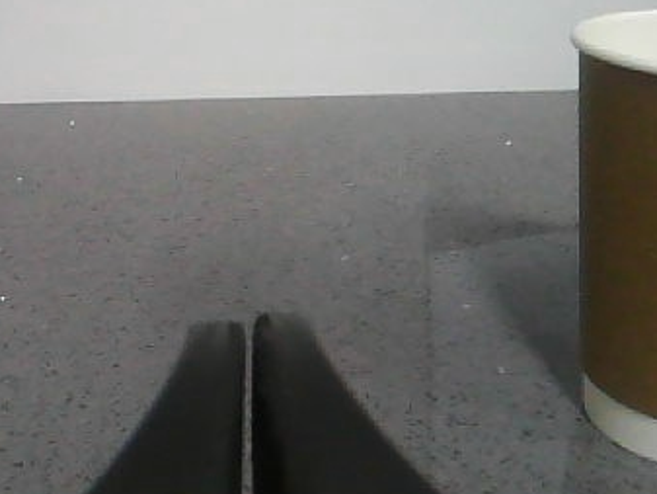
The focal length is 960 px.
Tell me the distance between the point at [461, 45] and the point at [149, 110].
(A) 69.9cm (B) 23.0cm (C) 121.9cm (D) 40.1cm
B

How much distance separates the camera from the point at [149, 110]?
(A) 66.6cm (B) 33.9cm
A

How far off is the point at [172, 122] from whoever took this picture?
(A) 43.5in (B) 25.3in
B

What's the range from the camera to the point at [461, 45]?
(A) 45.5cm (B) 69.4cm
B

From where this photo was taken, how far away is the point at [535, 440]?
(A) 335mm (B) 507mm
A

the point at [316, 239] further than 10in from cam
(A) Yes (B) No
A

